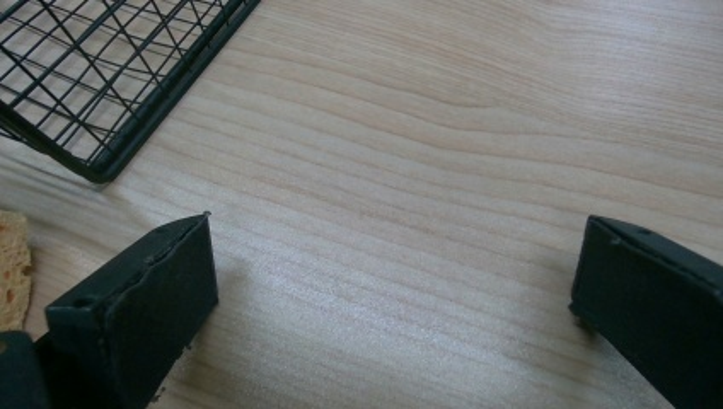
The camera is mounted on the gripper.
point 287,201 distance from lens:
108 millimeters.
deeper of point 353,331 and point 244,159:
Point 244,159.
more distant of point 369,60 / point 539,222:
Point 369,60.
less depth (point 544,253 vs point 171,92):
Point 544,253.
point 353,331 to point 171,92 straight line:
99 millimeters.
